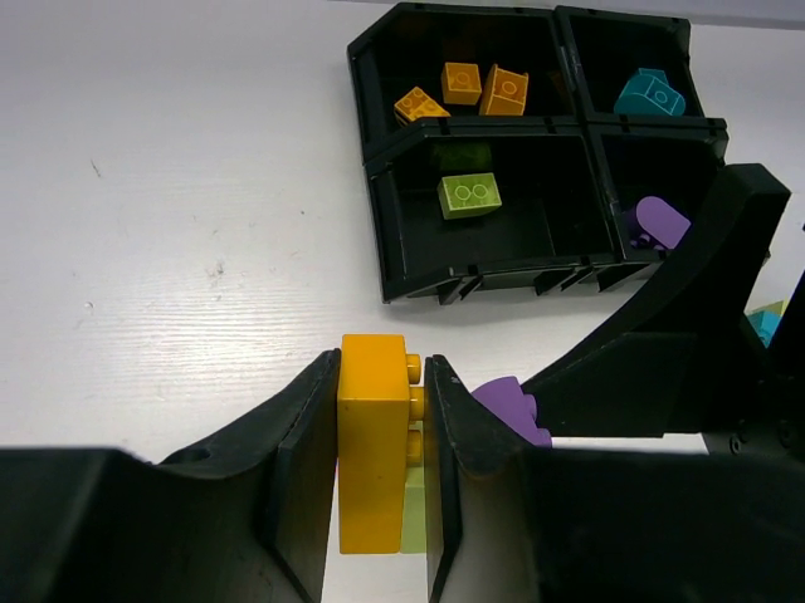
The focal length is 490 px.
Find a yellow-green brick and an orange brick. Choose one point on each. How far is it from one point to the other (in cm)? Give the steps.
Yellow-green brick: pixel (468, 195), depth ≈ 42.1 cm
Orange brick: pixel (507, 88), depth ≈ 44.2 cm
Offset in the image plane ≈ 10.9 cm
Depth offset = 44.2 − 42.1 = 2.1 cm
Straight-line distance = √(offset in the image plane² + depth offset²) = √(10.9² + 2.1²) = 11.1 cm
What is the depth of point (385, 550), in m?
0.152
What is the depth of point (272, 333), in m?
0.381
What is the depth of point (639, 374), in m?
0.162
